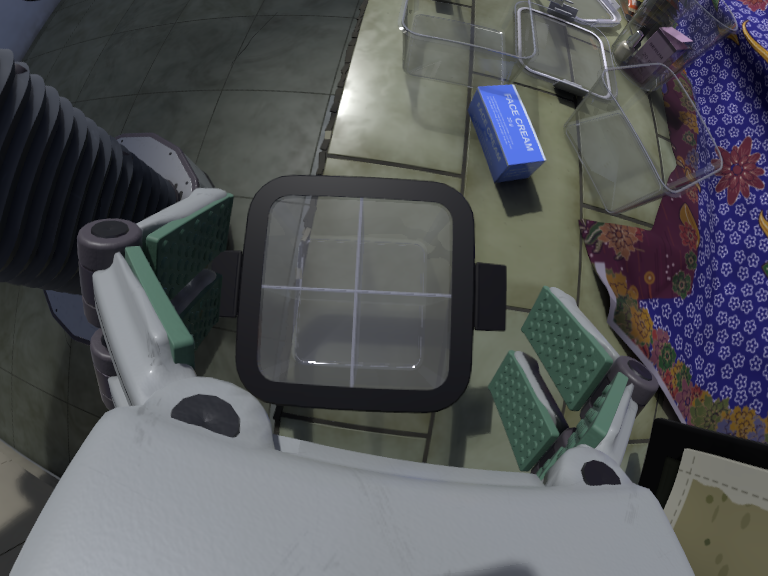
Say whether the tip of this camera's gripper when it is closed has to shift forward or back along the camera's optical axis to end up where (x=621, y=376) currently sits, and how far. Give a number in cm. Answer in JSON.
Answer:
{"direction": "back", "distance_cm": 4.9}

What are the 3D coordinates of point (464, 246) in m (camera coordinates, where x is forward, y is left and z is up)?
(0.218, -0.049, 0.025)

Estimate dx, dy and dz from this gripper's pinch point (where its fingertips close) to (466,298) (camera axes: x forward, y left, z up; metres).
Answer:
(0.086, -0.052, -0.001)

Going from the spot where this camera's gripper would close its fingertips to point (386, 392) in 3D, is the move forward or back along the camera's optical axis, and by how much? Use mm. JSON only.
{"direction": "forward", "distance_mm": 78}

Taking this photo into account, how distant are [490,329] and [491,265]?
4.0cm

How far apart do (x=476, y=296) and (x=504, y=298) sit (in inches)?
0.79

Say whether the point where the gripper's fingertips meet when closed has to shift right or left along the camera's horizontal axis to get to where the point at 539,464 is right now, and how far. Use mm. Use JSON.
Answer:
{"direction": "right", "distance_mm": 54}

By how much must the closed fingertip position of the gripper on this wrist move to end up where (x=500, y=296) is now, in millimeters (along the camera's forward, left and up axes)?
(91, -75, 0)

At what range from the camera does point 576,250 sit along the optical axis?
0.330 m

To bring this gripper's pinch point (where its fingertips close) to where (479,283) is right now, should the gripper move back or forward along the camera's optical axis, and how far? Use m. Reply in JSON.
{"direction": "forward", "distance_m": 0.088}

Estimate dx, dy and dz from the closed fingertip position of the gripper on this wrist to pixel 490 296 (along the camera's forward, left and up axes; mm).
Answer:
(89, -68, 0)

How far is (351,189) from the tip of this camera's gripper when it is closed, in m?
0.113

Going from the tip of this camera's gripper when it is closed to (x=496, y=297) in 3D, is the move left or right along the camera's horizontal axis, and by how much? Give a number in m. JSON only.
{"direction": "right", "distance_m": 0.072}

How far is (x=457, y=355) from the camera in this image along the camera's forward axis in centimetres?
21.1

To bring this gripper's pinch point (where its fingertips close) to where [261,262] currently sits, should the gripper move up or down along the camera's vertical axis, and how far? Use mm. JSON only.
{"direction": "up", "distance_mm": 21}

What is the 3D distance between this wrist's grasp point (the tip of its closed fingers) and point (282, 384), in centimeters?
10.8

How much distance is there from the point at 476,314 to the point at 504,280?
30 millimetres

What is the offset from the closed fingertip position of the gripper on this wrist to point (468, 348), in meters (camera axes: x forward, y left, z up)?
(0.082, -0.053, -0.030)

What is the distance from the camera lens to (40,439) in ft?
2.961

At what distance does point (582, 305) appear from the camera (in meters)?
0.324
